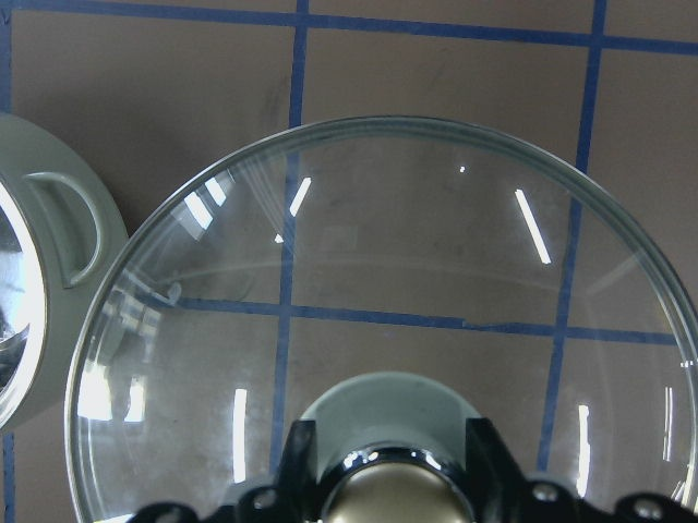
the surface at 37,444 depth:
45.2 cm
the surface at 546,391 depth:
43.3 cm
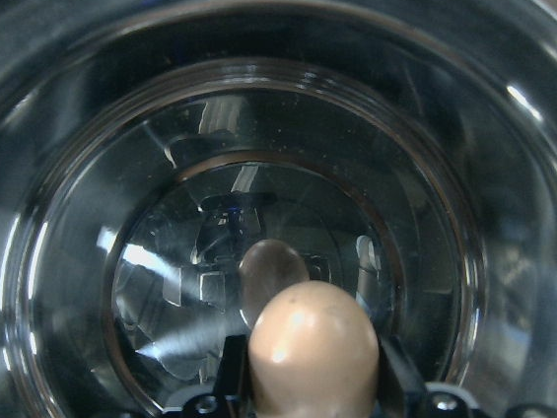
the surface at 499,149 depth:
15.8 cm
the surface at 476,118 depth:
15.6 cm
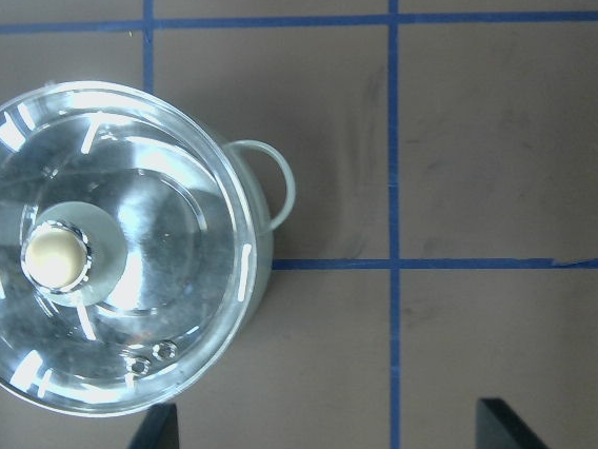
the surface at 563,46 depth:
48.0 cm
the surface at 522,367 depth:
48.8 cm
